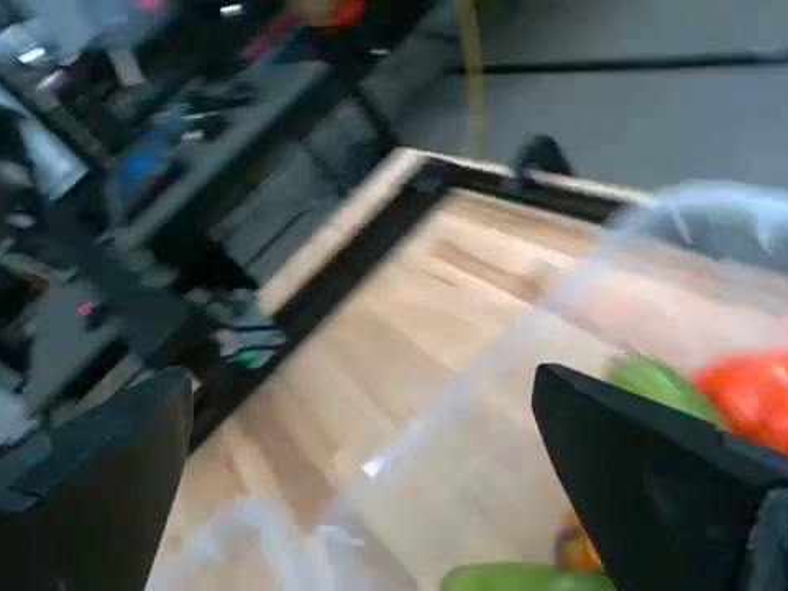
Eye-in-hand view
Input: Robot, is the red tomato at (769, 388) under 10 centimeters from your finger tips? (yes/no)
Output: No.
